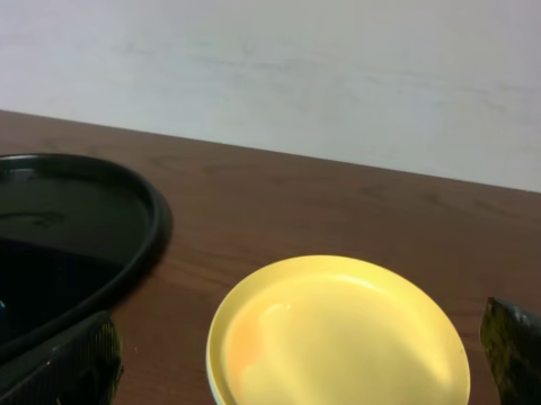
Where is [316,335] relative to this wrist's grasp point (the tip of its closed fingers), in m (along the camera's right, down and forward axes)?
(0.032, 0.073, 0.198)

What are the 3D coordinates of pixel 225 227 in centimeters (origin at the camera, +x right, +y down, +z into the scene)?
(-5.2, 3.0, 43.3)

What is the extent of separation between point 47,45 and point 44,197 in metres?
0.33

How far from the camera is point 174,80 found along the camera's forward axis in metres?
0.61

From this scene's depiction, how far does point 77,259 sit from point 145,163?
23.3 centimetres

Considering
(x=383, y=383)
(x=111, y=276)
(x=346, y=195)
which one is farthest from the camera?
(x=346, y=195)

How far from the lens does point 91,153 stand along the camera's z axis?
0.59 m

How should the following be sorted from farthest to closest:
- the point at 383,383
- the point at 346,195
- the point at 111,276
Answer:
1. the point at 346,195
2. the point at 111,276
3. the point at 383,383

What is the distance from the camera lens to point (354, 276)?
0.34 metres

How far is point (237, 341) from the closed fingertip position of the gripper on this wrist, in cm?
20.2

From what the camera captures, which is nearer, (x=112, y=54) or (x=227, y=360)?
(x=227, y=360)

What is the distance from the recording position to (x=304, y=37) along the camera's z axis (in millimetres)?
530

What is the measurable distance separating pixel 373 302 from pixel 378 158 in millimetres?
329

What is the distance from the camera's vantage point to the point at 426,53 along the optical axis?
50.1 centimetres

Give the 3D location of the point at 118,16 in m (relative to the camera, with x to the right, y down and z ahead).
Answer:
(-0.238, -0.294, 0.582)

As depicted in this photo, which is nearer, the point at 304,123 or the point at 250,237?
the point at 250,237

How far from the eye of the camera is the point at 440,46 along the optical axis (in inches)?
19.43

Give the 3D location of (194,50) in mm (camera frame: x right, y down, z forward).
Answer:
(-119, -240, 578)

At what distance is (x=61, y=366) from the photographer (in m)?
0.08

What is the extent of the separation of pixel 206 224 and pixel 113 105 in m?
0.37

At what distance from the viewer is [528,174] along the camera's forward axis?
21.48 inches

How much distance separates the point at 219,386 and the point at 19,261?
9.79 inches

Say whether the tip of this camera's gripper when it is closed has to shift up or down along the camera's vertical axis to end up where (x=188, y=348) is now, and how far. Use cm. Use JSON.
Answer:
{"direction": "down", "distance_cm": 7.9}

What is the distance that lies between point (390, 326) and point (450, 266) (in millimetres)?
136

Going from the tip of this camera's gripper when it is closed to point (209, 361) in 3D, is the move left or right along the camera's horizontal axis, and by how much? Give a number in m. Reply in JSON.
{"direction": "left", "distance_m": 0.046}

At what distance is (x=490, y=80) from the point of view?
19.57 inches
